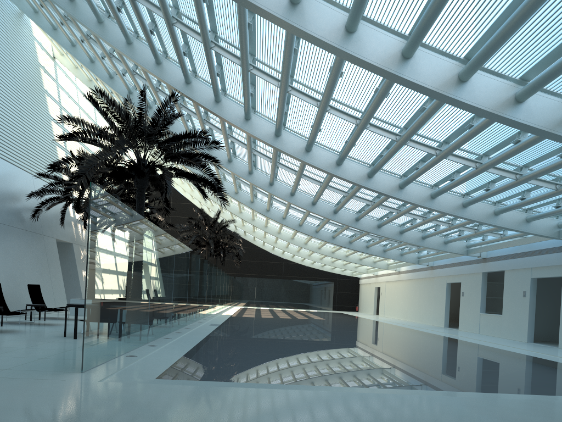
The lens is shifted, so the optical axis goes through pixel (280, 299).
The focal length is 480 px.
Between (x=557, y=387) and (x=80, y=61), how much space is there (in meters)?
20.1

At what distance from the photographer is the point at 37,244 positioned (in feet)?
63.0

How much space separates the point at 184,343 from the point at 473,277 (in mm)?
14795

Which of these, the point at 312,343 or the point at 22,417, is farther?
the point at 312,343

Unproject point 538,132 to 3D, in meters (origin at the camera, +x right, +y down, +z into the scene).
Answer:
(4.12, -2.68, 7.66)

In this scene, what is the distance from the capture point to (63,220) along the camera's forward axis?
57.9 ft

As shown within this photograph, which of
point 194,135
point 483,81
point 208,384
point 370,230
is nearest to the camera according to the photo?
point 208,384

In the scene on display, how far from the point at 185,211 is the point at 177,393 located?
132ft

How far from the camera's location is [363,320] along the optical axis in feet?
93.2

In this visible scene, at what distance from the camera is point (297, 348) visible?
38.2 feet

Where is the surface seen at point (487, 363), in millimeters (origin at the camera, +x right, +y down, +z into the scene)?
(4535, 1388, 10502)

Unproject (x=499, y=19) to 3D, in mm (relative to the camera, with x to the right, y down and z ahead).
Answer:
(2952, -3784, 6459)

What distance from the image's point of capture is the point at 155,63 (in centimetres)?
1327

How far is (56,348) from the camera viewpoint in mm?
8993

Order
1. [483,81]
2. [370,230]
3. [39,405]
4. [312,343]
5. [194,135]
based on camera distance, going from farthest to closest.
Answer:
[370,230] → [194,135] → [312,343] → [483,81] → [39,405]

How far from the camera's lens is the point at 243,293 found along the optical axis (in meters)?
43.0

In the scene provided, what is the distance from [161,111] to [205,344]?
6964 mm

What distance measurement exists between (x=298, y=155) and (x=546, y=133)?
7109 mm

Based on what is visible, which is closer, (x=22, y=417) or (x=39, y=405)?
(x=22, y=417)

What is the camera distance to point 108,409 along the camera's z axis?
15.6 feet

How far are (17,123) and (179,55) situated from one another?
440 inches

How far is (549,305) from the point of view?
703 inches

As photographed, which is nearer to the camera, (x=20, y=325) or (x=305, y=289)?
(x=20, y=325)
